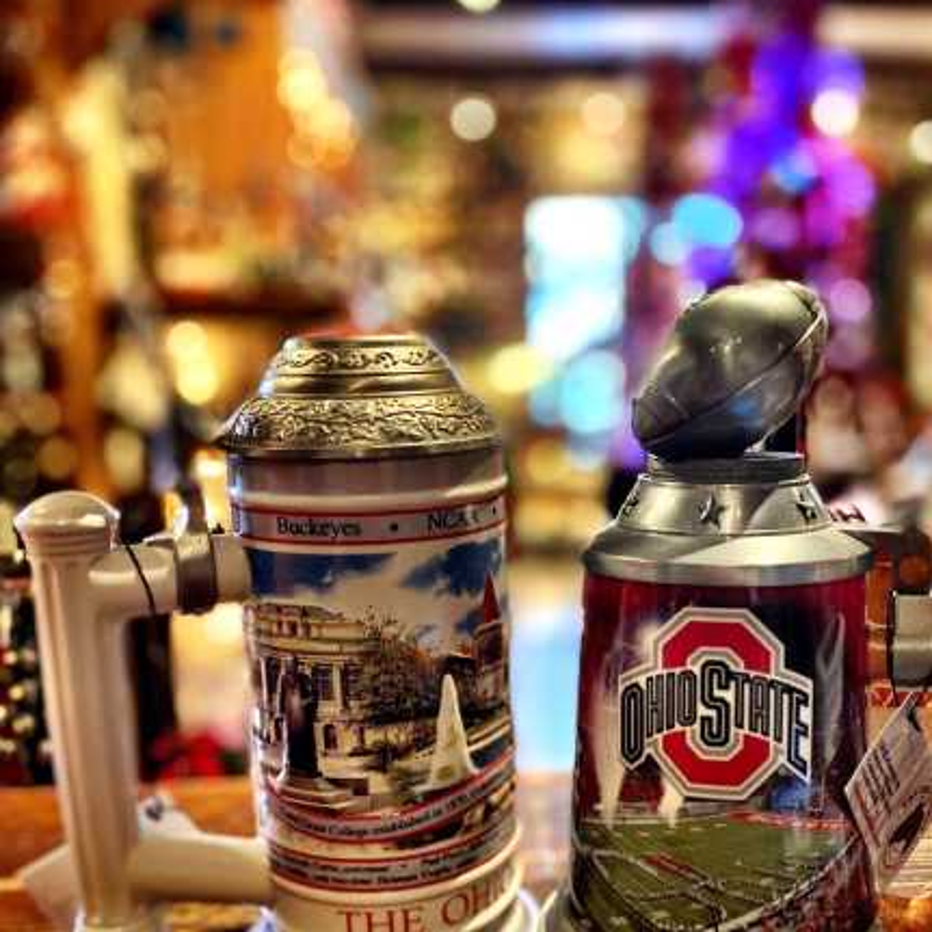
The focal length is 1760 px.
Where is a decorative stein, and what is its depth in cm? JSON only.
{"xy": [755, 749], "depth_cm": 50.8}
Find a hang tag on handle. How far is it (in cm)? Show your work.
Pixel: (896, 792)
Opposite edges: (881, 887), (909, 695)
Size in the image = √((909 - 881)² + (887 - 695)²) = 194 px
Physical size ≈ 6.0 cm
Distance from the camera = focal length · physical size / size in the image = 1760 · 6.0 / 194 = 54.4 cm
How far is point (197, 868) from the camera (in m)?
0.590
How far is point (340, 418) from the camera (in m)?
0.531
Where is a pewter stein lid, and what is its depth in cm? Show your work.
Pixel: (360, 403)
Opposite edges: (234, 411), (483, 403)
Size in the image = √((483 - 234)² + (411 - 403)²) = 249 px
Physical size ≈ 7.6 cm
Distance from the camera = focal length · physical size / size in the image = 1760 · 7.6 / 249 = 53.7 cm
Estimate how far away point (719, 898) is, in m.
0.517
